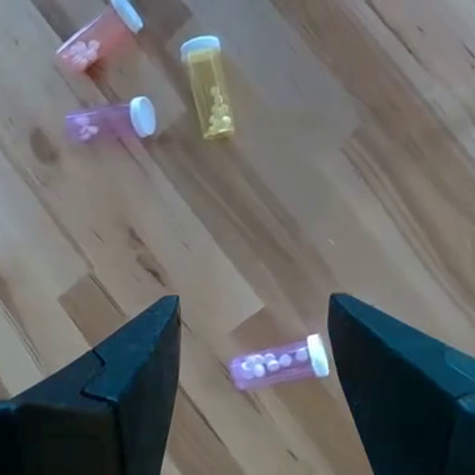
The pink medicine bottle at x=120, y=120 is out of line with the gripper, and to fix that it must be moved in the image to the right.
Horizontal move in the image needed to bring the pink medicine bottle at x=120, y=120 to the yellow bottle at x=202, y=48: right.
In image terms, the vertical direction the yellow bottle at x=202, y=48 must move to reach the pink medicine bottle at x=120, y=120 is down.
